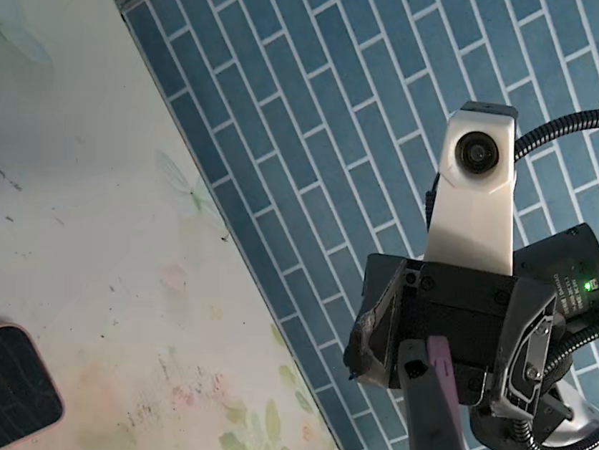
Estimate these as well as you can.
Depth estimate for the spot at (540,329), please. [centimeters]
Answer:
Estimated at 19.4 centimeters.
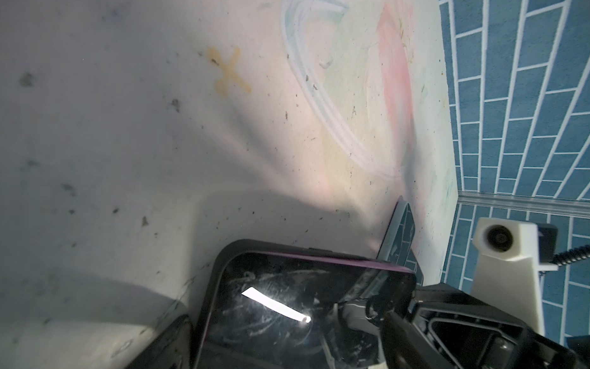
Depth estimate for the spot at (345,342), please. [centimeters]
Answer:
Estimated at 14.0 centimeters.
